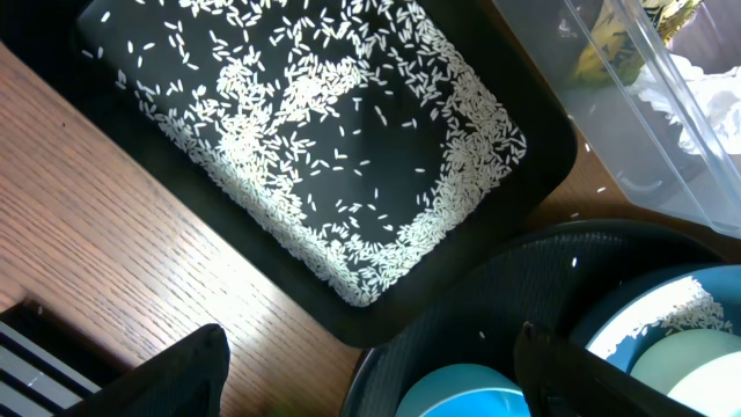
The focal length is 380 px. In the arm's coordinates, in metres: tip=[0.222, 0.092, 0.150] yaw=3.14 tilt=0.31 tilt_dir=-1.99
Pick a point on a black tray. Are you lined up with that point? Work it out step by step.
Black tray: pixel (37, 21)
Spot straight below the gripper: (342, 218)
Error right in the image ≈ -0.159 m
Error up in the image ≈ 0.111 m
Image right, in the arm's axes = (cos(yaw), sin(yaw)) = (cos(3.14), sin(3.14)) = (-1.000, 0.002)
Image up, in the arm's axes = (-sin(yaw), cos(yaw)) = (-0.002, -1.000)
Move = error right × image right + error up × image up = -0.159 × (-1.000, 0.002) + 0.111 × (-0.002, -1.000) = (0.159, -0.111) m
Target = tip + move = (0.222, 0.092) + (0.159, -0.111) = (0.381, -0.019) m
Distance to move = √(0.159² + (-0.111)²) = 0.194 m
Lined up (within 0.02 m)? 0.194 ≥ 0.02, so no
